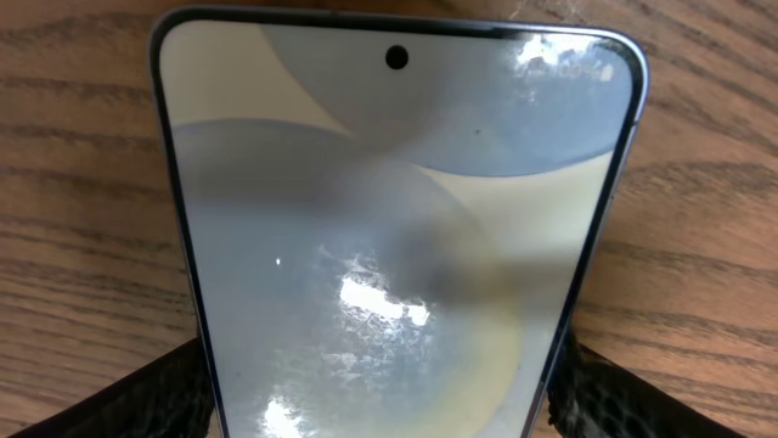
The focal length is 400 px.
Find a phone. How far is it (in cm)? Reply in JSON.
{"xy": [395, 147], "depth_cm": 6.2}
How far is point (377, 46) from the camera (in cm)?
5.6
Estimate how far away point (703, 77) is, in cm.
6.7
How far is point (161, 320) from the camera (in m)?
0.09
